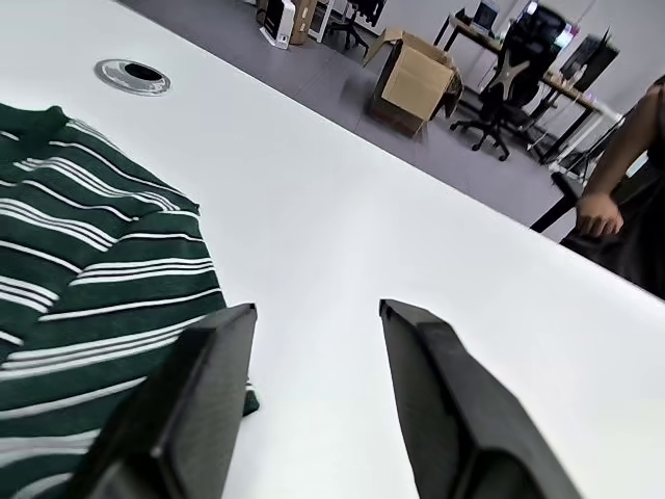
> Compare the depth of the spot at column 242, row 481 and the spot at column 86, row 140. Which is farther?
a) the spot at column 242, row 481 b) the spot at column 86, row 140
b)
> Compare the depth of the spot at column 191, row 242 and the spot at column 311, row 401. Which is farther?
a) the spot at column 191, row 242 b) the spot at column 311, row 401
a)
> Compare the depth of the spot at column 389, row 289 and the spot at column 399, row 320. Which is farther?
a) the spot at column 389, row 289 b) the spot at column 399, row 320
a)
> Can you tell how far the spot at column 19, row 226 is from the camera?
a) 33 millimetres b) 146 millimetres c) 70 millimetres d) 16 millimetres
b)
